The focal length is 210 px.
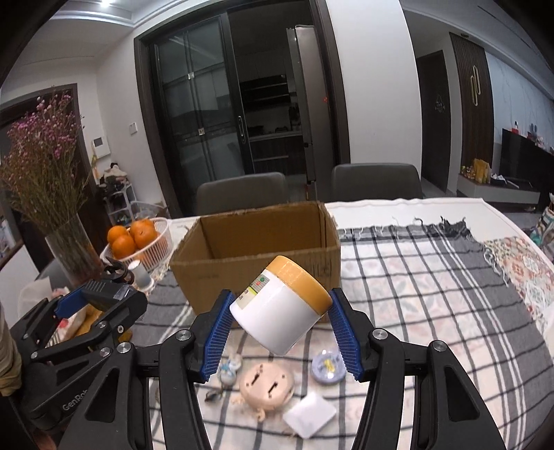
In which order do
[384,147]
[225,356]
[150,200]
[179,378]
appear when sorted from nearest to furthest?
[179,378], [225,356], [384,147], [150,200]

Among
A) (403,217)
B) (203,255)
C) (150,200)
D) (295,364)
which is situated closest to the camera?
(295,364)

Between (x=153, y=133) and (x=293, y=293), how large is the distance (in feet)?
6.28

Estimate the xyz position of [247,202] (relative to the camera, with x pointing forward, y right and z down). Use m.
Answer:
(0.771, -0.122, -0.131)

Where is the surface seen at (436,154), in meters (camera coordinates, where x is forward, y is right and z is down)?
(2.424, 2.369, -1.277)

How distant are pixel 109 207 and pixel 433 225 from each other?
7.259 ft

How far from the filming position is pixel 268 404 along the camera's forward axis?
0.20 m

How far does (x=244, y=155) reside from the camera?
153.8 cm

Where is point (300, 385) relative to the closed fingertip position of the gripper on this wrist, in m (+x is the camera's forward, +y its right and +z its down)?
(0.112, 0.026, 0.164)

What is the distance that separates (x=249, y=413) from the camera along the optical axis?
0.21 metres

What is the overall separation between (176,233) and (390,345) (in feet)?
2.47

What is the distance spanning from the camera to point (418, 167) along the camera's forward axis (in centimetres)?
132.9

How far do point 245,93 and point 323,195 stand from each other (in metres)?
2.50

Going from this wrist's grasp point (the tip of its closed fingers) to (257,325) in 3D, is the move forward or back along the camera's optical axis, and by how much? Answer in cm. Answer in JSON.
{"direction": "back", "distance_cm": 4.4}

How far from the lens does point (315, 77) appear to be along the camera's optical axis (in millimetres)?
1269

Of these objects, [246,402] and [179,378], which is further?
[246,402]

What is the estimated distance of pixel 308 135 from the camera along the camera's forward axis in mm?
1548

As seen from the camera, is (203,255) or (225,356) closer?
(225,356)

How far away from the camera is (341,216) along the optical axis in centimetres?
62.7

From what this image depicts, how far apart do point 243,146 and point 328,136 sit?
2.175 ft

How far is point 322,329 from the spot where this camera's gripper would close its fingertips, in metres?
0.23

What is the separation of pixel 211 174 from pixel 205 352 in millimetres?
1789

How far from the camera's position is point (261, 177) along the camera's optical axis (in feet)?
2.44

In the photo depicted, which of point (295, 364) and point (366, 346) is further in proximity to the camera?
point (295, 364)

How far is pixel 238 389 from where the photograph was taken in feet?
0.79

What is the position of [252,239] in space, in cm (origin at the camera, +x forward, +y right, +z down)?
(39.9, -5.1, 0.2)

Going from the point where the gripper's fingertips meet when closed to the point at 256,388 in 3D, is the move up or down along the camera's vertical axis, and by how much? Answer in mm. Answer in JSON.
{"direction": "down", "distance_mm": 148}
